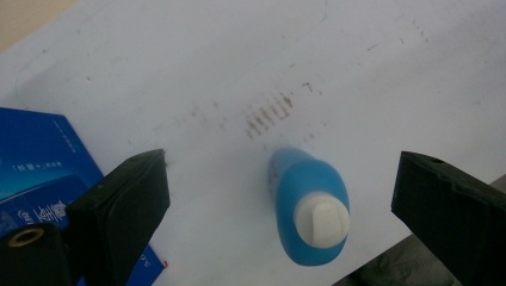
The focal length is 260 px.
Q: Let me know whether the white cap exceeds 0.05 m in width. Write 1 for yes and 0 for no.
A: 0
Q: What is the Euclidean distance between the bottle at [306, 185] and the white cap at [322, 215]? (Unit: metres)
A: 0.03 m
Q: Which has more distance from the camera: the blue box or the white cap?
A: the blue box
